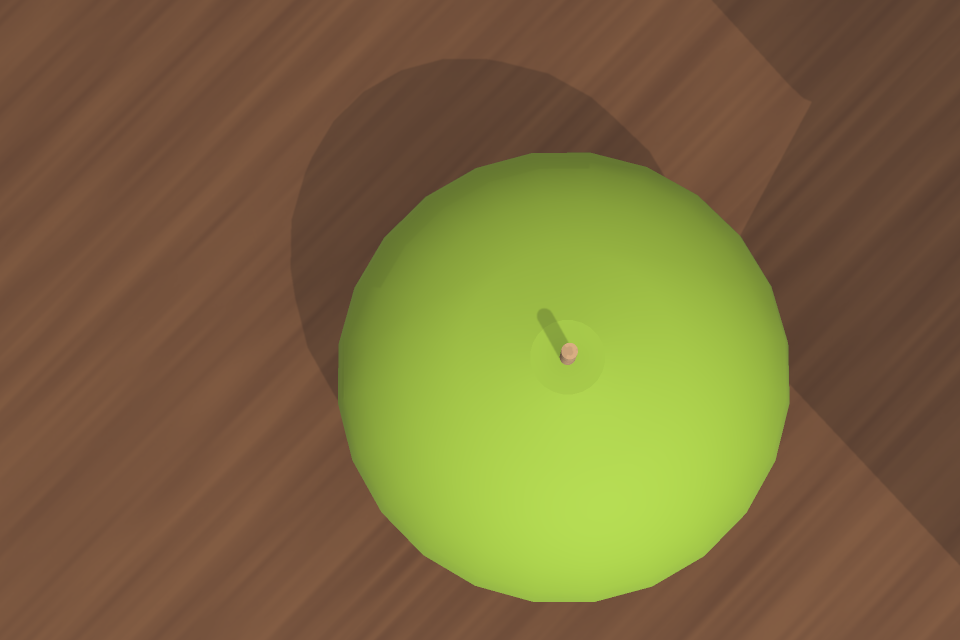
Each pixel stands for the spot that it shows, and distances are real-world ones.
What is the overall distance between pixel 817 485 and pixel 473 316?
0.342 feet

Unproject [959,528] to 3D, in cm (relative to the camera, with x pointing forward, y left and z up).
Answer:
(28.7, -9.9, -4.3)

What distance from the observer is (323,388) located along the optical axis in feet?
0.97

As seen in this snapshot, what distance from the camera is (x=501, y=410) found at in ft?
0.72

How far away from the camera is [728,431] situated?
0.23m

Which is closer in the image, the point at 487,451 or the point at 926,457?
the point at 487,451

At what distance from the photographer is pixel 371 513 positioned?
291mm

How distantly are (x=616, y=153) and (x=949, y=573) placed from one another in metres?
0.11

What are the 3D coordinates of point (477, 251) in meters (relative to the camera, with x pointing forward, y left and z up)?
(0.226, 0.000, 0.011)

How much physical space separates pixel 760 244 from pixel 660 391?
87mm

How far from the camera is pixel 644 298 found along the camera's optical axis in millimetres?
221

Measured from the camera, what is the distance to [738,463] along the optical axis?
0.23 metres

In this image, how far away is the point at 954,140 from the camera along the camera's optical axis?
0.972 feet

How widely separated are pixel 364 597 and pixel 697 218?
0.365 feet

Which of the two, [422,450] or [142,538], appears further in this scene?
[142,538]

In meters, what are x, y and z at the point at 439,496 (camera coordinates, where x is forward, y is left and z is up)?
(0.227, 0.007, -0.029)

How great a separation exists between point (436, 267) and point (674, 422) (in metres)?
0.05

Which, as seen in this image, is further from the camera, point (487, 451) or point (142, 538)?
point (142, 538)

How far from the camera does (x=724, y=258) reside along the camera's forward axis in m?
0.23

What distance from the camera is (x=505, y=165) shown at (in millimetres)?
243

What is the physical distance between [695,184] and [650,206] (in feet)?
0.23
